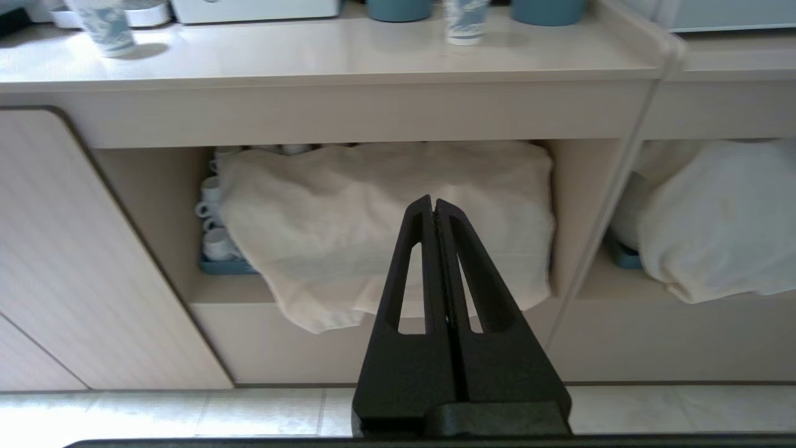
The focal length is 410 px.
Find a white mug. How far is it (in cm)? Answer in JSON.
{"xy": [219, 249], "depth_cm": 89.3}
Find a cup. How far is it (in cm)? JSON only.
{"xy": [460, 33], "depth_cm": 58.1}
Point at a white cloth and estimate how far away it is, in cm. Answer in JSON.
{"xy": [313, 206], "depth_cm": 83.5}
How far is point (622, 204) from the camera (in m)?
0.904
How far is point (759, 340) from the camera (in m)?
0.952
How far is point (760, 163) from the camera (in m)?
0.734
